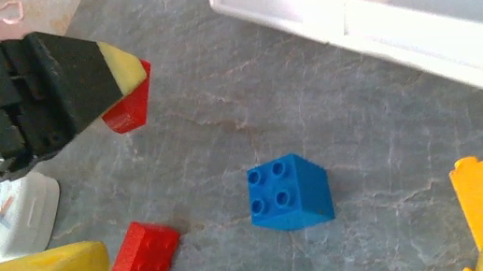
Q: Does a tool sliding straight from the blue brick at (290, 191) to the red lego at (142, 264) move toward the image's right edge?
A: no
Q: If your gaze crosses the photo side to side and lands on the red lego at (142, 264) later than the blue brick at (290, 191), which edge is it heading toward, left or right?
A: left
